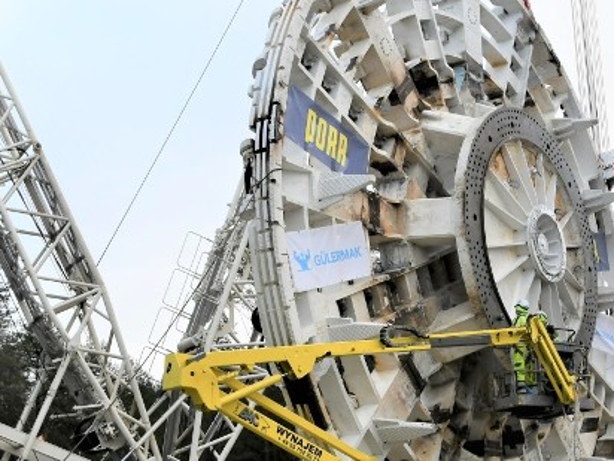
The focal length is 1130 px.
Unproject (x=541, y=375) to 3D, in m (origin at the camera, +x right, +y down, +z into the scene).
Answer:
(2.94, 1.81, 14.05)

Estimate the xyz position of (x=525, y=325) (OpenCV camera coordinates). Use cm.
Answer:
(264, 115, 1357)

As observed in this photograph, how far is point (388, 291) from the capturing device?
1414 cm

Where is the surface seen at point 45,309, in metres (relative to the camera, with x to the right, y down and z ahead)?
(-4.75, 1.44, 20.97)

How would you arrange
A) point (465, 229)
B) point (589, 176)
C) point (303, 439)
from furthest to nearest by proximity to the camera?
1. point (589, 176)
2. point (465, 229)
3. point (303, 439)

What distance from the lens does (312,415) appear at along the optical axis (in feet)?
40.3

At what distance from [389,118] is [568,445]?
571cm

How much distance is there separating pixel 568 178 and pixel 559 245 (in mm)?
1503

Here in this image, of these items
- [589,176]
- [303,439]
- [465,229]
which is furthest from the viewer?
[589,176]

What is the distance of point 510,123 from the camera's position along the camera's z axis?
607 inches

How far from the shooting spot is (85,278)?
21796 mm

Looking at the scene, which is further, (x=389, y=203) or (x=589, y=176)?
(x=589, y=176)

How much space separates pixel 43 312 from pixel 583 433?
9.97 m

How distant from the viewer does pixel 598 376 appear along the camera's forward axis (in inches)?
689

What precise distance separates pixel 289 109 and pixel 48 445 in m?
10.5

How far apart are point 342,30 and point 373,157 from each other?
64.6 inches

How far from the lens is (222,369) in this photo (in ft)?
37.8

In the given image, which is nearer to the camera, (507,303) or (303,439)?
(303,439)

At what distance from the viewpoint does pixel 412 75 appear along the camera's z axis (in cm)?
1500

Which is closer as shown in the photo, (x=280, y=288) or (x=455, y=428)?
(x=280, y=288)

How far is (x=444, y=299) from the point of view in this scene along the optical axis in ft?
48.4

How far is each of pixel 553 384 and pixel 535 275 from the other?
6.16 ft

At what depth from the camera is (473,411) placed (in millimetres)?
14806
